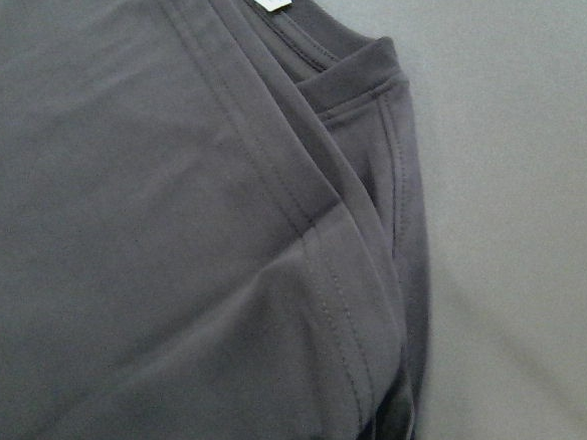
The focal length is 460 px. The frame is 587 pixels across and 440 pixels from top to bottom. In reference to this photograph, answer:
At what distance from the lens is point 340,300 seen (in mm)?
164

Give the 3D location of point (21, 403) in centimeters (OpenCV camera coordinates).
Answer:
(-10.0, 6.8, 17.1)

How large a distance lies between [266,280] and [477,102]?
0.111m

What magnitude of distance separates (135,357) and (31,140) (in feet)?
0.358

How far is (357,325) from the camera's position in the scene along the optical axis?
160 mm

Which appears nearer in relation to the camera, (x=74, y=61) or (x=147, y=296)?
(x=147, y=296)

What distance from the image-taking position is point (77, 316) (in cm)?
17.9

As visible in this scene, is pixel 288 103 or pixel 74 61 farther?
pixel 74 61

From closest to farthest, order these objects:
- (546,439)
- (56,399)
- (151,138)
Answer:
(546,439), (56,399), (151,138)

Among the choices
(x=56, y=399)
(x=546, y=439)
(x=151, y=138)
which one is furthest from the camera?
(x=151, y=138)

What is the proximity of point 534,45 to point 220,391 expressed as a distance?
0.186 meters

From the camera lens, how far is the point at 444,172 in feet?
0.595

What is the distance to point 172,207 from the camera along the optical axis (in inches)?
7.40

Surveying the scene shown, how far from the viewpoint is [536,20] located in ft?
0.648

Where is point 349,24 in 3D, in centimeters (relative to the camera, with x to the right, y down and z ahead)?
(2.5, -8.7, 20.8)

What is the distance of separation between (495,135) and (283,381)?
0.124 m

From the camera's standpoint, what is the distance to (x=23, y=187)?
19.9 cm

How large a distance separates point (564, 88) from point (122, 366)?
0.203m

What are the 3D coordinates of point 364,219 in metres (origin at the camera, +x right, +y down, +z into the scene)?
(0.027, 0.000, 0.175)

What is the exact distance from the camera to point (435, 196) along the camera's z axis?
178mm

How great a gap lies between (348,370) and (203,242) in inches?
2.85

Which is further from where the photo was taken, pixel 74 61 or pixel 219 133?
pixel 74 61

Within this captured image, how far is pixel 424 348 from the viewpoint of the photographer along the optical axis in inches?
6.37
